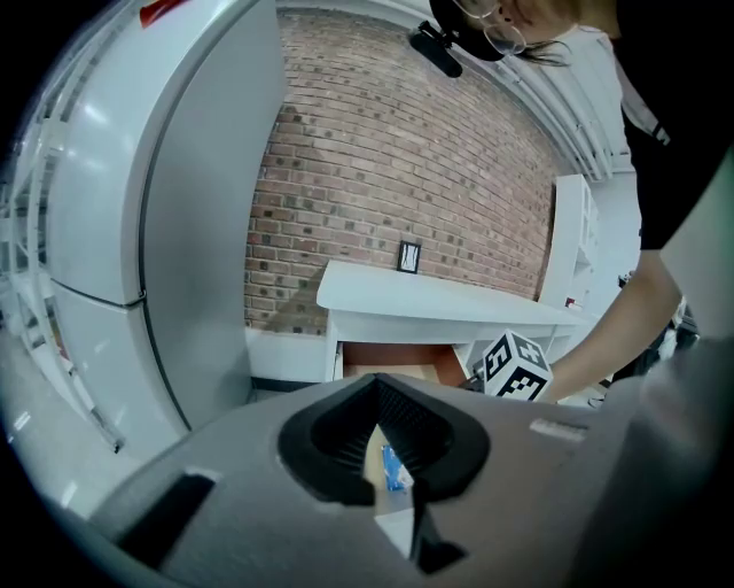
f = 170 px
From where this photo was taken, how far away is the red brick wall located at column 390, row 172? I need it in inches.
28.5 inches
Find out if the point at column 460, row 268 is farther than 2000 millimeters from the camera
Nope
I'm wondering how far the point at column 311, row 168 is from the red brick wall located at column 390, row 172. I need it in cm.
36.3 centimeters
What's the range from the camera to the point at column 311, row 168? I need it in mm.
644 millimeters
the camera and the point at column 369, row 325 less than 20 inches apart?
Yep
